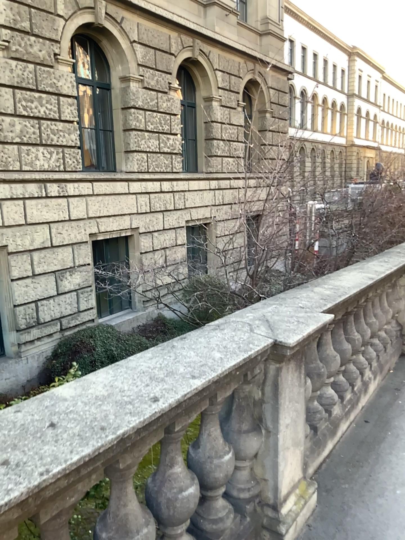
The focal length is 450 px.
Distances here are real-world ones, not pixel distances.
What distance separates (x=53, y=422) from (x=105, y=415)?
13 cm

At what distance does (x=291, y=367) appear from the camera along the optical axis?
81.5 inches

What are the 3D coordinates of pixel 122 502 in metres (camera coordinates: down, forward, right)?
(0.74, 1.39, -0.25)

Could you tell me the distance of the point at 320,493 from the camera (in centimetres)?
243

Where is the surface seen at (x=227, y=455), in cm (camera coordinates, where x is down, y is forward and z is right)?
(83, 193, 11)

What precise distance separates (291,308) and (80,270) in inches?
101

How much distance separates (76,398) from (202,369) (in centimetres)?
43

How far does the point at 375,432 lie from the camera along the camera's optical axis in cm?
309

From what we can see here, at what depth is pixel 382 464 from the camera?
8.95ft

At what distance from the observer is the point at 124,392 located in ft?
4.18

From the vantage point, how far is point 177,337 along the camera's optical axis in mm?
1776

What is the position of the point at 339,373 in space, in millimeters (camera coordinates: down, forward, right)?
(758, 3096, 957)

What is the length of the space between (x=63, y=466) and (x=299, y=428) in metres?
1.45

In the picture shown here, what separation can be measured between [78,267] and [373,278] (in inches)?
104

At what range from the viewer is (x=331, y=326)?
2.90 meters

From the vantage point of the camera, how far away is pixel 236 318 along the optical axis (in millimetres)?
2062

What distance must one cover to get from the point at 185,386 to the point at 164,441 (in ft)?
1.01

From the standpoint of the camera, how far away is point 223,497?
2.02 metres
